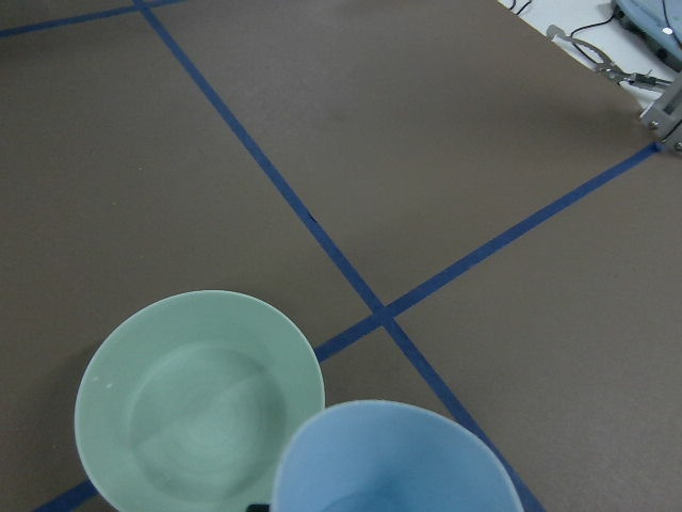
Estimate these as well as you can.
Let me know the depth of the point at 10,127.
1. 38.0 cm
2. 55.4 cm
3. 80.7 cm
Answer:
1
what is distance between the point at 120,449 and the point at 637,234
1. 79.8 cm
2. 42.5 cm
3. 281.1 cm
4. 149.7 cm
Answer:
2
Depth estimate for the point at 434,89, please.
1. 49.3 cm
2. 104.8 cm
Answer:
1
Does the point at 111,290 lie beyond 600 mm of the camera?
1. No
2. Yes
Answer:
1
